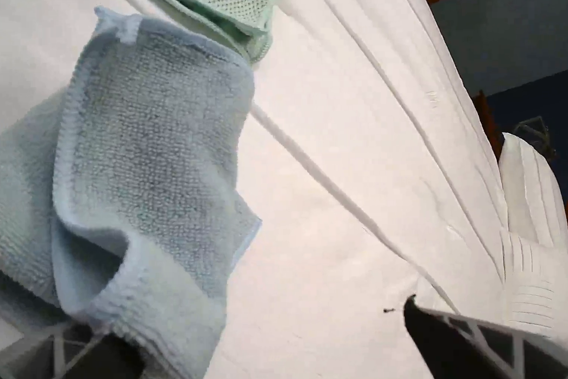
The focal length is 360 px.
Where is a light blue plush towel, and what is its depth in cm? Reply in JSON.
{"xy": [101, 211], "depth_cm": 11.0}
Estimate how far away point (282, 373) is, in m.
0.211
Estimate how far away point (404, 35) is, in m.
0.595
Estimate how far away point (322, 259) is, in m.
0.270
